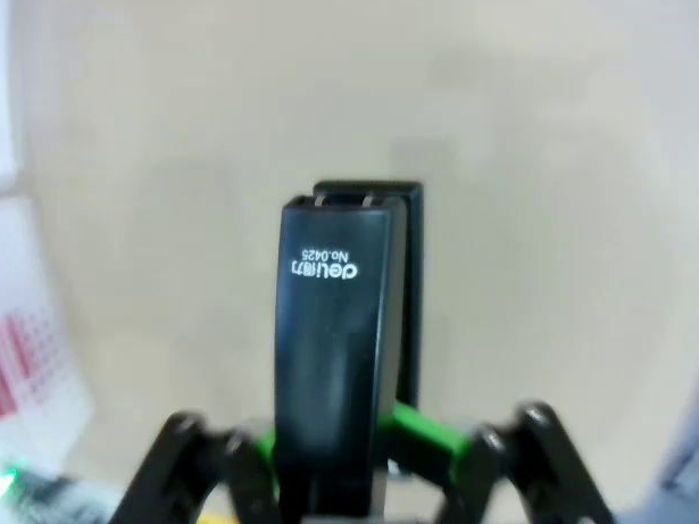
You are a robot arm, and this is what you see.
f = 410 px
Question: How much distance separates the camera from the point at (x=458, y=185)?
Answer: 20.7 cm

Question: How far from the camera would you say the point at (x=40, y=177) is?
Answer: 22.9 cm

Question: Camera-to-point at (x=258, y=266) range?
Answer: 23.4 cm

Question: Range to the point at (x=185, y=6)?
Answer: 18.4 cm

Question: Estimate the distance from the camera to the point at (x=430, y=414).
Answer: 25.7 cm

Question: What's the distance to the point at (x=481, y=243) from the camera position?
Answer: 21.6 cm

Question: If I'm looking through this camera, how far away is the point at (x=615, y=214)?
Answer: 20.1 cm

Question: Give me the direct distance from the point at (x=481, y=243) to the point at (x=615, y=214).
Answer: 8.4 cm

